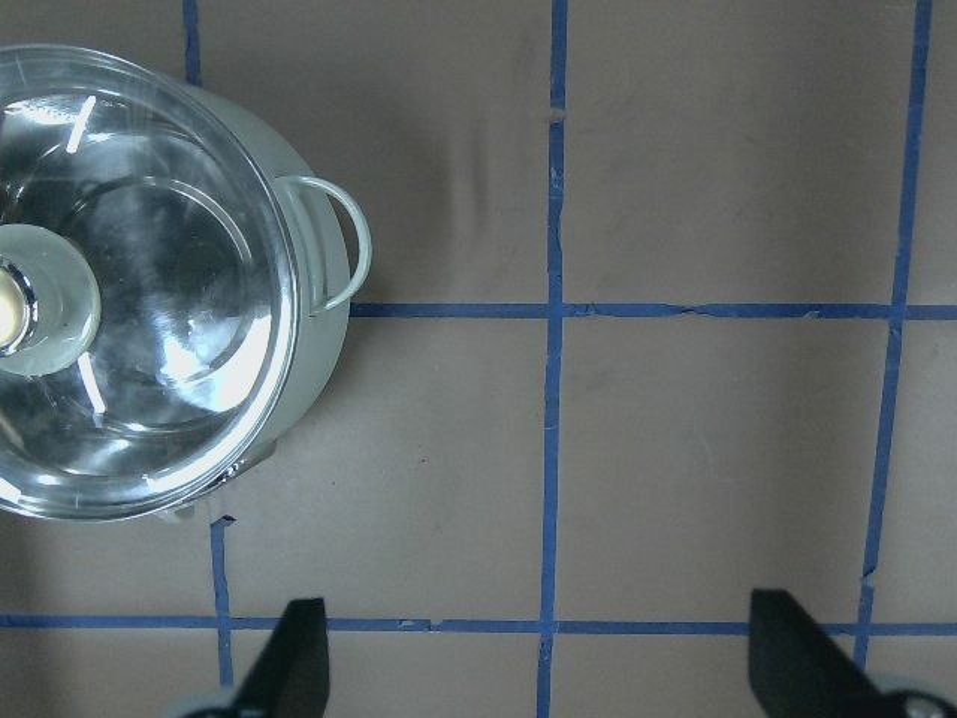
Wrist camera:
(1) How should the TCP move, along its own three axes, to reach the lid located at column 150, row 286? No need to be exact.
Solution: Left by 9 in, up by 3 in, forward by 12 in
